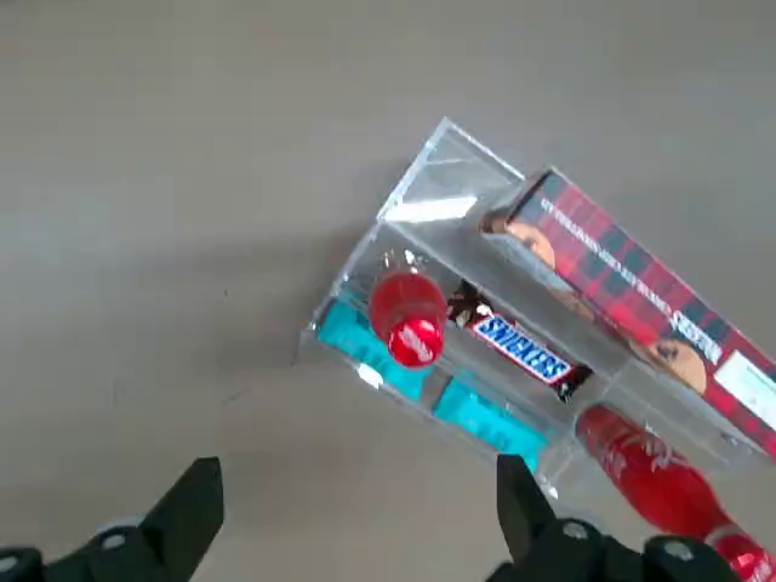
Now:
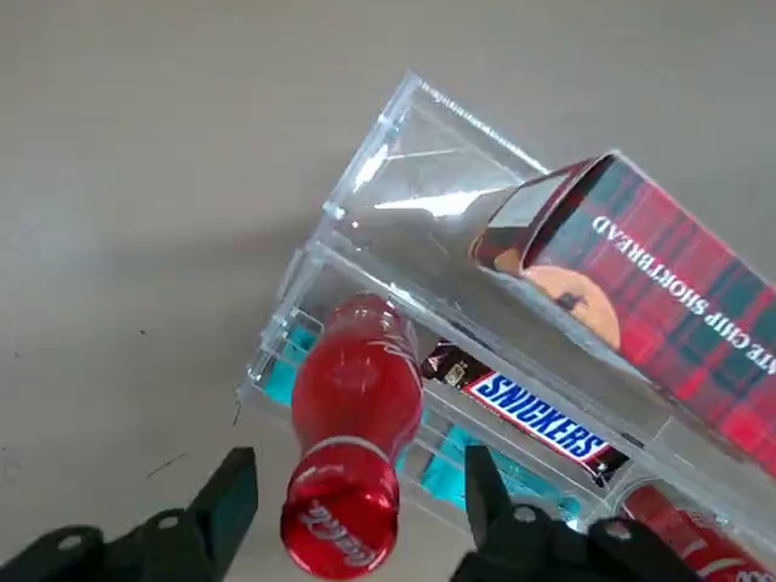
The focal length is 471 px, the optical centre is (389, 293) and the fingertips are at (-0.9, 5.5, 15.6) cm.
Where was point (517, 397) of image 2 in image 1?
[506, 334]
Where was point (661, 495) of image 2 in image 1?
[607, 411]
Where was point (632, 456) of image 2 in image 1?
[586, 377]
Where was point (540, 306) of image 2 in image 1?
[516, 252]
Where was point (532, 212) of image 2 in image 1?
[512, 198]
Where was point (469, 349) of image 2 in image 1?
[475, 290]
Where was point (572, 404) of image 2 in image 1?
[545, 338]
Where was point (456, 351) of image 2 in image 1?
[465, 299]
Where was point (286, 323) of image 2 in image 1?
[341, 285]
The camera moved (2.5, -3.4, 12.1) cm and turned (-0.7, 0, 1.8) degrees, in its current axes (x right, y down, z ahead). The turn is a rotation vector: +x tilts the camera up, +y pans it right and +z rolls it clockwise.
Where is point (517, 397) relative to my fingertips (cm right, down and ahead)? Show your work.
Same point in image 1: (506, 334)
Lens distortion: small
Without the rotation = (506, 334) rotated by (0.7, 0, -1.8) degrees = (507, 325)
Disparity in y = 325 - 397 = -72 px
Pixels from centre = 325 - 293 = 32 px
Depth = (focal length × move down - pixels from centre × move ahead) / disparity = (471 × (-3.4) - 32 × 12.1) / (-72) = (-1601.4 - 387.2) / (-72) = -1988.6 / (-72) = 27.6 cm
Right of the camera = (x - centre x) × depth / focal length = (517 - 389) × 27.6 / 471 = 7.5 cm
Down from the camera = (y - centre y) × depth / focal length = (397 - 293) × 27.6 / 471 = 6.1 cm
Offset = (right, down, depth) - fingertips = (7.5, 6.1, 27.6) - (-0.9, 5.5, 15.6) = (8.4, 0.6, 12.0) cm
Between the fingers? no
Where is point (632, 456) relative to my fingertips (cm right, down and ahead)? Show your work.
Same point in image 1: (586, 377)
Lens distortion: small
Without the rotation = (586, 377) rotated by (0.7, 0, -1.8) degrees = (588, 365)
Disparity in y = 365 - 456 = -91 px
Pixels from centre = 365 - 293 = 72 px
Depth = (focal length × move down - pixels from centre × move ahead) / disparity = (471 × (-3.4) - 72 × 12.1) / (-91) = (-1601.4 - 871.2) / (-91) = -2472.6 / (-91) = 27.2 cm
Right of the camera ≈ 14.2 cm
Down from the camera ≈ 9.5 cm
Offset = (right, down, depth) - fingertips = (14.2, 9.5, 27.2) - (-0.9, 5.5, 15.6) = (15.1, 4.0, 11.6) cm
Between the fingers? no
